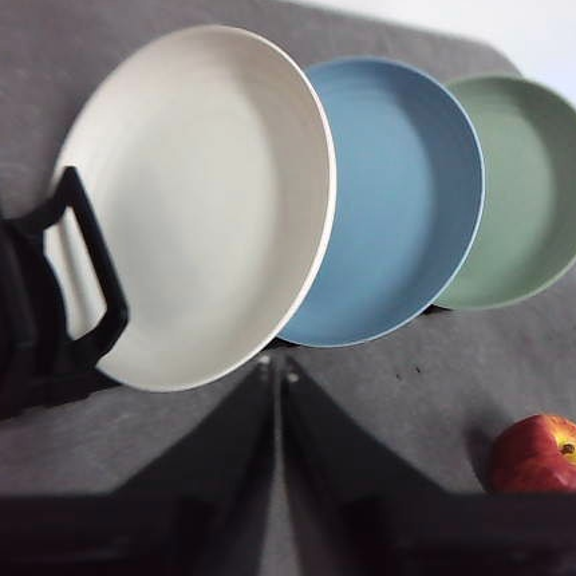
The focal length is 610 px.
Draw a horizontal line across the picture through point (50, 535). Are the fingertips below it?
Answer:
No.
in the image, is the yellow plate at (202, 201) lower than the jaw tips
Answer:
No.
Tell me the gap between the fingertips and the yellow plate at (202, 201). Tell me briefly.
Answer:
approx 246 mm
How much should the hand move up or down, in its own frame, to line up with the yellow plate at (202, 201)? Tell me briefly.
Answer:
It's 24 mm down in the gripper's frame.
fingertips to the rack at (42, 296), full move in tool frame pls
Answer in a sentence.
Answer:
Shift 138 mm to the left, 75 mm down and 218 mm forward.
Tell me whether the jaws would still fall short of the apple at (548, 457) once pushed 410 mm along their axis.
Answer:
no
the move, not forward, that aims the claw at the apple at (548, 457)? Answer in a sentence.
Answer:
Move 185 mm to the right and 207 mm down to align with the apple at (548, 457).
